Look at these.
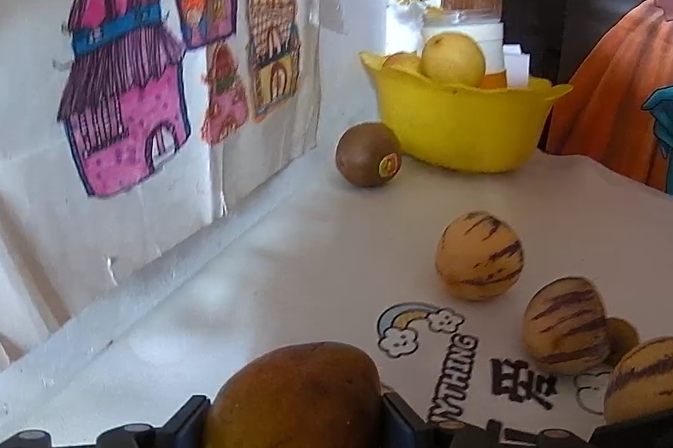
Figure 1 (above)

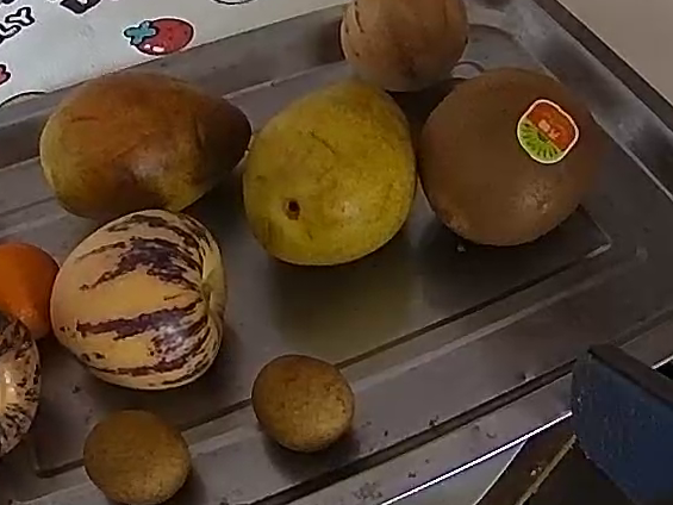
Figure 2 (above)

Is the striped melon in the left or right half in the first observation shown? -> right
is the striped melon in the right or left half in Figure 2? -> left
